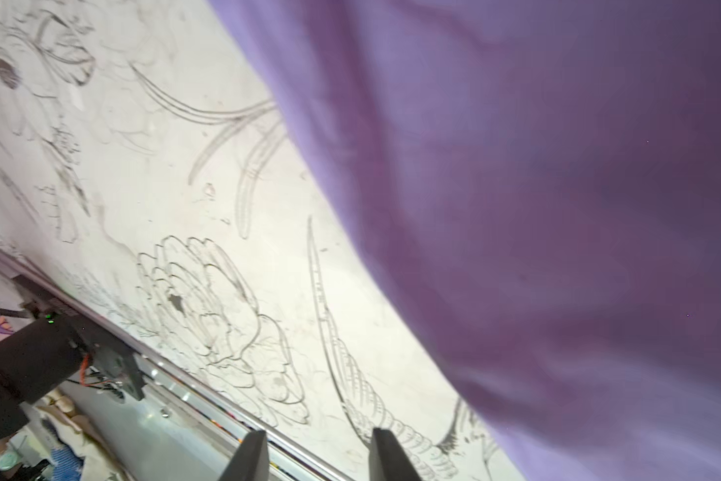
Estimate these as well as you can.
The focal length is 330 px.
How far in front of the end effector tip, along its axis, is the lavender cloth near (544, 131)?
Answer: ~1.8cm
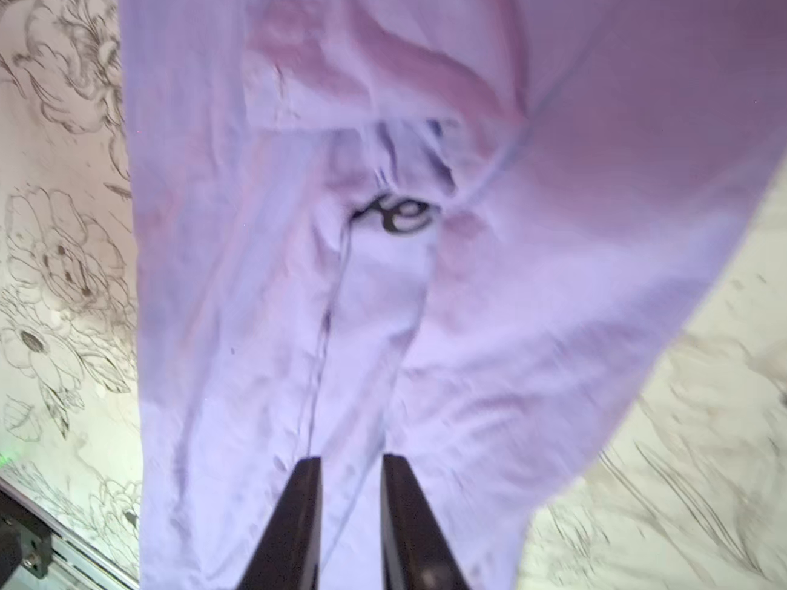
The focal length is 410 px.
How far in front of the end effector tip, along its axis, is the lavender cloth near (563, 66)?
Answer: ~8.6cm
